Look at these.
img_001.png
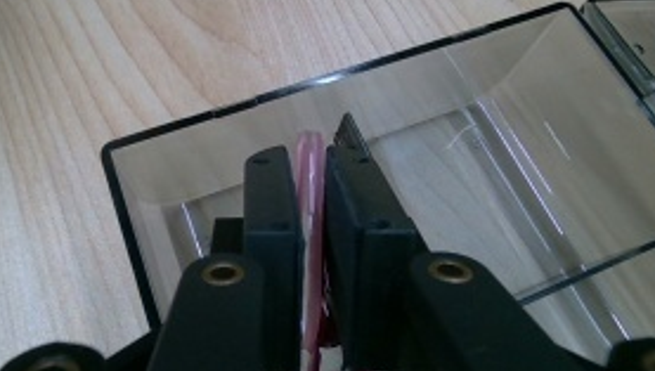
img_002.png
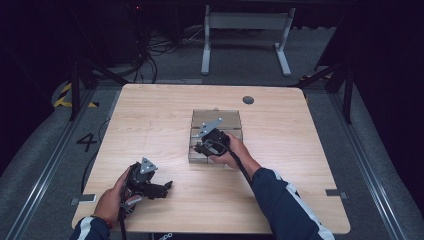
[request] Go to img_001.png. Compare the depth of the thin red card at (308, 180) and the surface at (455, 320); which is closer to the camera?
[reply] the surface at (455, 320)
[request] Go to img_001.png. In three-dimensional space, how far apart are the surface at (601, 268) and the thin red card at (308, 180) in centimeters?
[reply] 9.7 centimeters
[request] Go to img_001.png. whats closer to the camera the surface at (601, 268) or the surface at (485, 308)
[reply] the surface at (485, 308)
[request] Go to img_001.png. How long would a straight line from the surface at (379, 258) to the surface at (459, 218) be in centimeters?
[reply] 9.1 centimeters
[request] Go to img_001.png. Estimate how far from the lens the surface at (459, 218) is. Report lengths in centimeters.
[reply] 16.1 centimeters
